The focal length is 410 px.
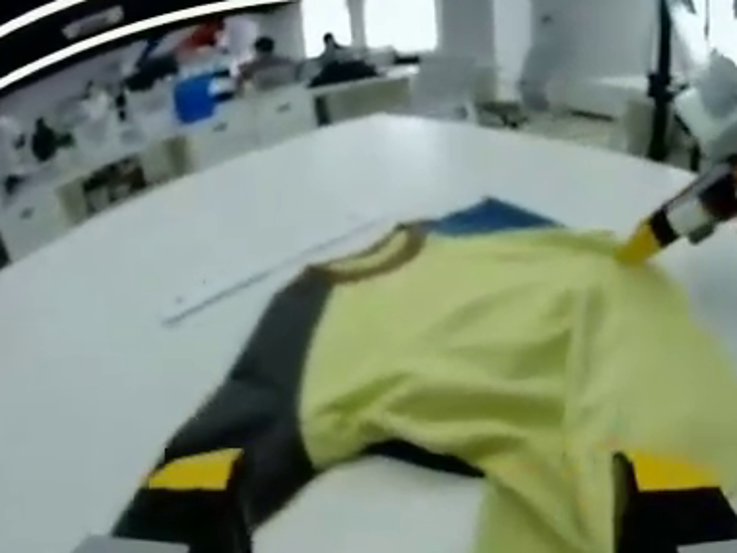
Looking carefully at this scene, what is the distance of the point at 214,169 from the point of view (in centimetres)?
86.9

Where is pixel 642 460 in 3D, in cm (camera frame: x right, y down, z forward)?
(7.3, 5.1, 8.5)

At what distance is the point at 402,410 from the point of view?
20.9 centimetres

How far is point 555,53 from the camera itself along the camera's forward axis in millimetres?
3876

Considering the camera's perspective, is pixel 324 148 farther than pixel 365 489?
Yes

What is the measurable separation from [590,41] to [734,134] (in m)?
4.626

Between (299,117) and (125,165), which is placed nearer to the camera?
(299,117)

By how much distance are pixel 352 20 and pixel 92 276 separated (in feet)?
20.000

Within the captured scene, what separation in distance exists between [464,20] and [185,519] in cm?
463.7

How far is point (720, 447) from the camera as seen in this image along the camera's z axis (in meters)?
0.154

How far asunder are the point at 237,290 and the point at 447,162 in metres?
0.412

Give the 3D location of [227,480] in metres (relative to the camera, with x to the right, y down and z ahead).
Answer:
(-0.038, 0.051, 0.092)

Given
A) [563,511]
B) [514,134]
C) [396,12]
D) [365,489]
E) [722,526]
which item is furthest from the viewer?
[396,12]

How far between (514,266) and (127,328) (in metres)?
0.385

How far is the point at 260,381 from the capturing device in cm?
27.2

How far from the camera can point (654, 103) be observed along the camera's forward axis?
2.282 feet

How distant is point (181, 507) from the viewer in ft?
0.261

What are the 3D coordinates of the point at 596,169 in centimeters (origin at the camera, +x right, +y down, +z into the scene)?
(34.9, -17.0, 55.6)

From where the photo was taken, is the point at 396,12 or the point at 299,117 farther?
the point at 396,12

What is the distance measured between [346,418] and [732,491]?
0.223 meters

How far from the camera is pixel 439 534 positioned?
6.63 inches

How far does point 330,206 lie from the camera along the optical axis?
1.789 ft

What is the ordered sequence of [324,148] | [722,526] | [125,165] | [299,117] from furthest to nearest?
[125,165]
[299,117]
[324,148]
[722,526]
